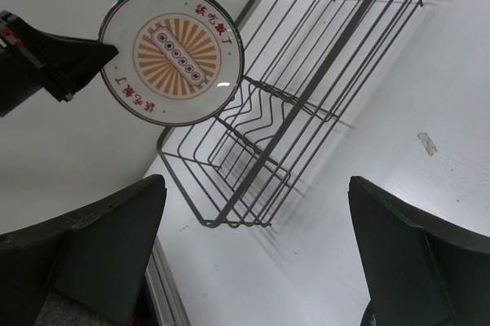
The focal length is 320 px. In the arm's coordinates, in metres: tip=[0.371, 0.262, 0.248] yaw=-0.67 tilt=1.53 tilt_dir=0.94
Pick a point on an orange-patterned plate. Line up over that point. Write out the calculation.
Orange-patterned plate: at (174, 73)
Going straight down, the gripper lands at: (427, 277)
Error right in the picture: about -0.220 m
Error up in the picture: about 0.285 m
Picture right, in the arm's axes = (cos(yaw), sin(yaw)) = (cos(-0.67), sin(-0.67)) = (0.784, -0.621)
Picture up, in the arm's axes = (-sin(yaw), cos(yaw)) = (0.621, 0.784)
Move = error right * picture right + error up * picture up = -0.220 * (0.784, -0.621) + 0.285 * (0.621, 0.784) = (0.005, 0.360) m
New position = tip + move = (0.371, 0.262) + (0.005, 0.360) = (0.376, 0.622) m
Length of the move = sqrt(0.005^2 + 0.360^2) = 0.360 m
Lined up before moving (within 0.02 m)? 0.360 >= 0.02, so no
